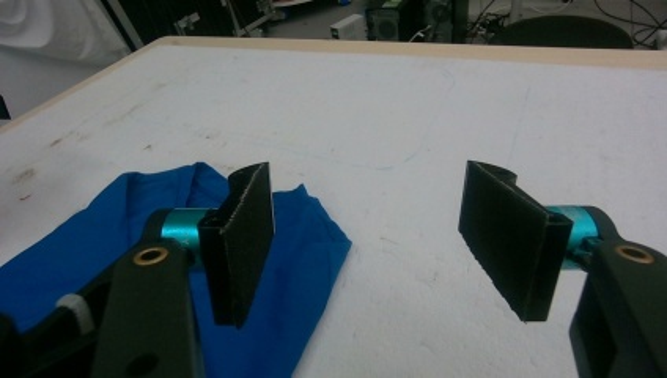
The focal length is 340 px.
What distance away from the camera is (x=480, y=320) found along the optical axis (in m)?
0.188

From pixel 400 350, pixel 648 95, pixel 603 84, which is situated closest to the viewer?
pixel 400 350

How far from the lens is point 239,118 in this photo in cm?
39.9

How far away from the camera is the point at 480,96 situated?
1.095 feet

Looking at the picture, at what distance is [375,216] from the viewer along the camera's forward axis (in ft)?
0.835

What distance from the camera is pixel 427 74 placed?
1.262 ft

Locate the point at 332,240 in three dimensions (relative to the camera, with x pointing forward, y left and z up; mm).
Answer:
(235, 0, -35)

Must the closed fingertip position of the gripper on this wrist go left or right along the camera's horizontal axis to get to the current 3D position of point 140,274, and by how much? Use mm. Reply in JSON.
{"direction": "left", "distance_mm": 44}

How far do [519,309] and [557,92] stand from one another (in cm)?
31.2

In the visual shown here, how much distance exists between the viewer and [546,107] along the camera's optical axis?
0.303 m

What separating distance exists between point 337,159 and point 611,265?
0.255 m

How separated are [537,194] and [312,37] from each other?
2.252 metres

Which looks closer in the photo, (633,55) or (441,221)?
(441,221)

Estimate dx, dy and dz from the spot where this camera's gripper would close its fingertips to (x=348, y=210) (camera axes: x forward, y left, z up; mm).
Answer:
(152, -3, -10)

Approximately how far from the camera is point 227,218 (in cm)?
7.5

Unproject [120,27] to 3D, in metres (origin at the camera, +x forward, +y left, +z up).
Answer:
(1.625, 1.018, 0.771)

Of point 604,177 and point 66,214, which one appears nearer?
point 604,177

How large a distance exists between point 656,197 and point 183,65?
2.007ft

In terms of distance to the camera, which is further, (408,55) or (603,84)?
(408,55)

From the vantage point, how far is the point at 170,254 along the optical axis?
6.7 centimetres

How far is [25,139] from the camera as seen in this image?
48.2 cm

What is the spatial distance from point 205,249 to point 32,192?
433mm

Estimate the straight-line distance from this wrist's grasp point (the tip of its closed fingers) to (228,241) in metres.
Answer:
0.050

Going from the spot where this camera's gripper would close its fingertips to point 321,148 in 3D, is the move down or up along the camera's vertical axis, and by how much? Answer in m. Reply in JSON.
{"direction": "up", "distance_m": 0.044}

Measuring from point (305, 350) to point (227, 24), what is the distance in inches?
84.15

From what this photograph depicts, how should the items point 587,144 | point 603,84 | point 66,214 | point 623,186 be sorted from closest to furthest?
point 623,186
point 587,144
point 603,84
point 66,214

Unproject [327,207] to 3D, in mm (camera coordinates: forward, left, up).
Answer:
(271, 4, -15)
